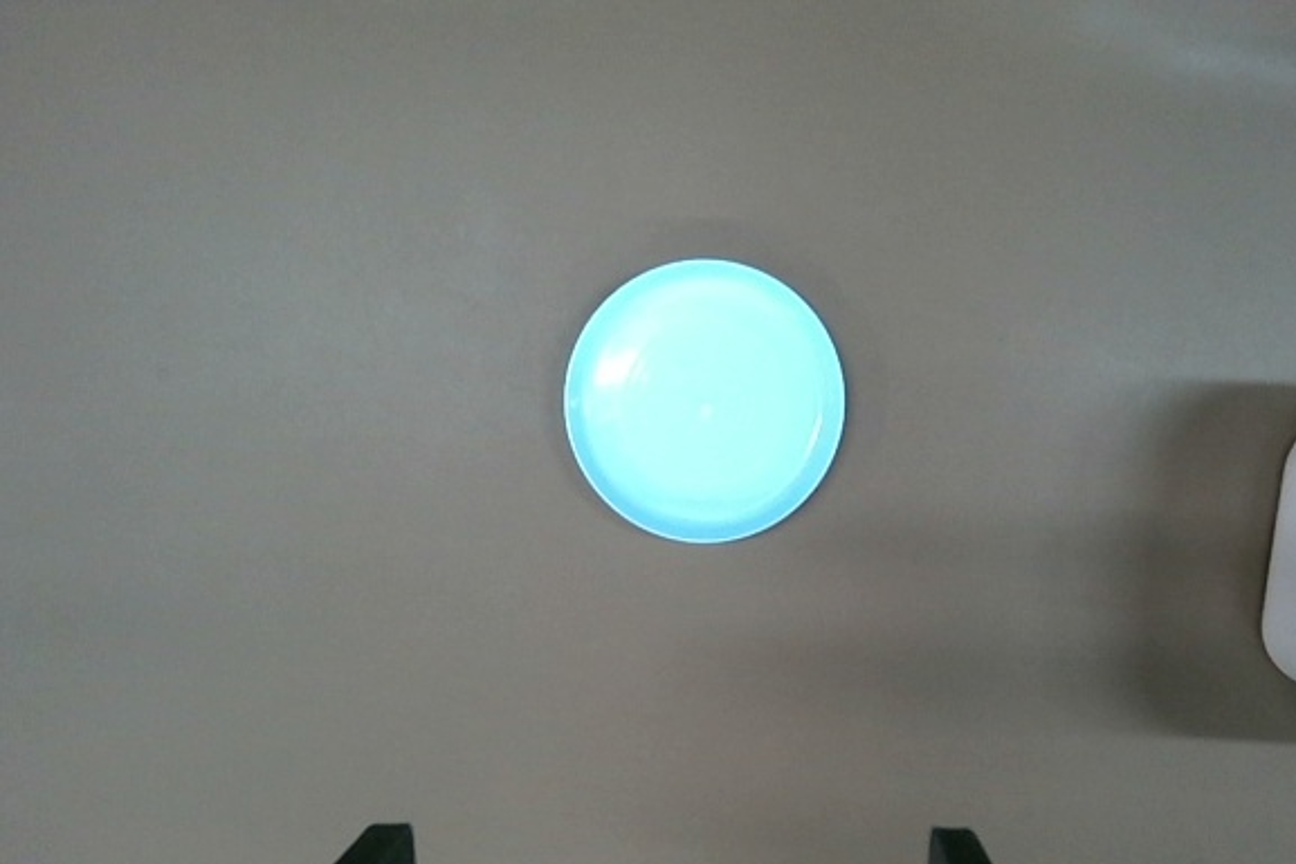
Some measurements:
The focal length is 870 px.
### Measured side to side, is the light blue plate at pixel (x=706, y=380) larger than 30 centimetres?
No

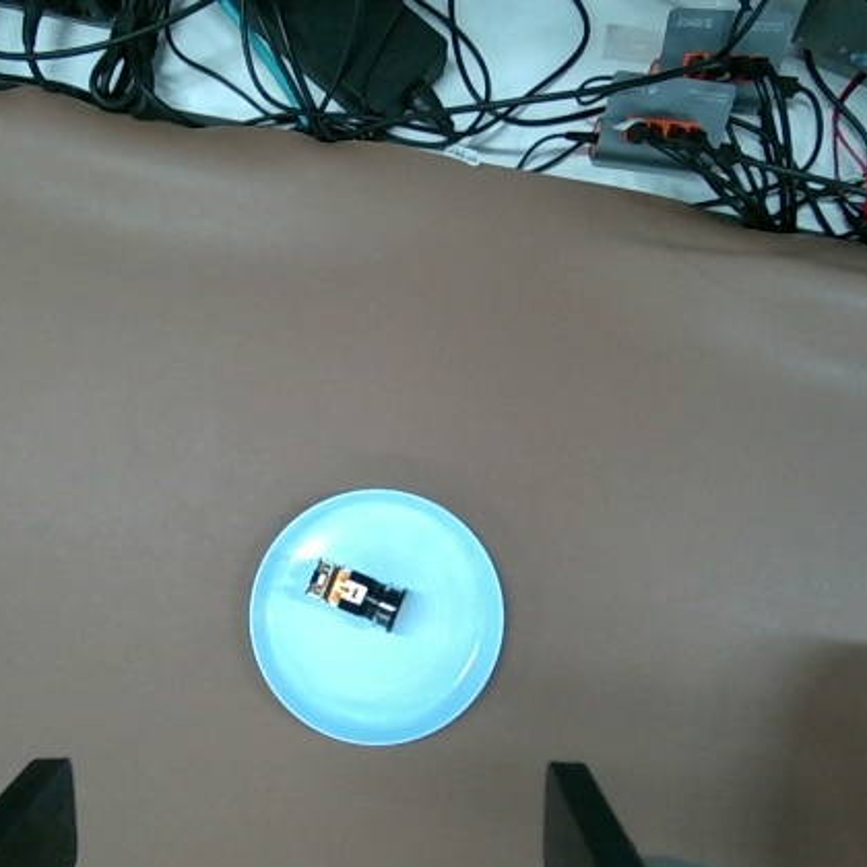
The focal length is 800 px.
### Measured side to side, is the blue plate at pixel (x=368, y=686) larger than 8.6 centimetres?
Yes

